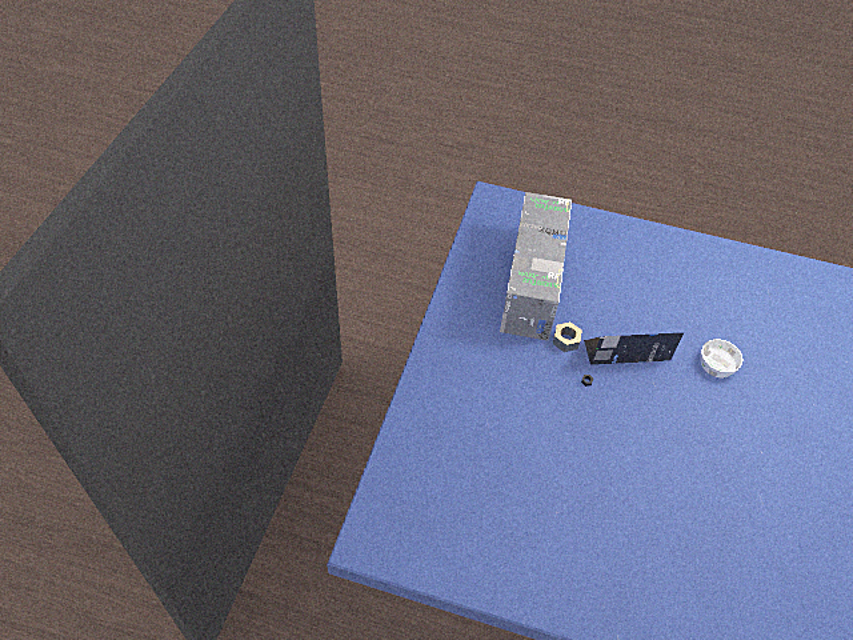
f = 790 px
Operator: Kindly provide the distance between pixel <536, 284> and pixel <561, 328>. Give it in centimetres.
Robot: 7.6
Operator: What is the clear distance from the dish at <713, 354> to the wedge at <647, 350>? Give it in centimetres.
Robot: 3.4
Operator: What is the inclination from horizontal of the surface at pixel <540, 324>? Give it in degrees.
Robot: 90
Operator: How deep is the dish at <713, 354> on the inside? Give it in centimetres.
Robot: 1.4
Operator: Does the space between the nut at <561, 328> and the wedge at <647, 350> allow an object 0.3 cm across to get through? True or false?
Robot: True.
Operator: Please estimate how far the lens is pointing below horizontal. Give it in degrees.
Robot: 52
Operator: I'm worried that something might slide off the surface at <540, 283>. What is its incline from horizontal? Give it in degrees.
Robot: 0
